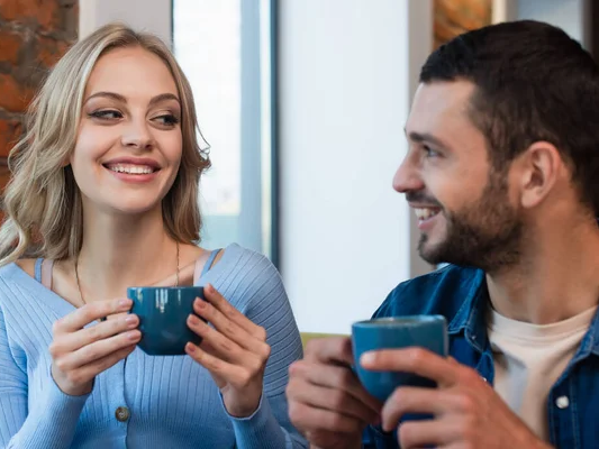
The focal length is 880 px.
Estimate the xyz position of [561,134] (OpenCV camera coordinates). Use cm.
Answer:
(38, -13, 128)

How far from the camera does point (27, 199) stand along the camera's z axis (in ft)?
5.92

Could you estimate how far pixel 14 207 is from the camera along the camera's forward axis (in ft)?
5.94

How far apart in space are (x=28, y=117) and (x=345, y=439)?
113 cm

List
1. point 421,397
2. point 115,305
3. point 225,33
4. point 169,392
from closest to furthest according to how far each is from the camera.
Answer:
point 421,397 < point 115,305 < point 169,392 < point 225,33

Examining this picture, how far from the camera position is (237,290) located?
169cm

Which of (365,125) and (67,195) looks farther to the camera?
(365,125)

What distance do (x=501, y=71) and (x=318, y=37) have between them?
7.26 feet

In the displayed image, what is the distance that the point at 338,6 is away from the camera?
3.41 meters

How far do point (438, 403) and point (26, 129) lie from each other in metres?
1.36

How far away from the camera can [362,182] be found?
337 centimetres

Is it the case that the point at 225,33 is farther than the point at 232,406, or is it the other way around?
the point at 225,33

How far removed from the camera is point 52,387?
1407 millimetres

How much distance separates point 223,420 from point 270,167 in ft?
6.37

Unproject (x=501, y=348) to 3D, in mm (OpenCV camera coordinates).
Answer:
(303, 186, 1325)

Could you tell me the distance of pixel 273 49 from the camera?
350 cm

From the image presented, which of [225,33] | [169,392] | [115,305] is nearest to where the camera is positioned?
[115,305]

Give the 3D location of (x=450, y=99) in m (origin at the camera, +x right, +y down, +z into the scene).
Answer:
(0.22, -0.18, 1.30)

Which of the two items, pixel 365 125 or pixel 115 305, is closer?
pixel 115 305

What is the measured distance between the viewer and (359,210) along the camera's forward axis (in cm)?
337

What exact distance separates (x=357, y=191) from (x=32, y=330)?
190 cm

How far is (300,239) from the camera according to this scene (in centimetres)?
350

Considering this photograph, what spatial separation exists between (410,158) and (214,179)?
1927 mm
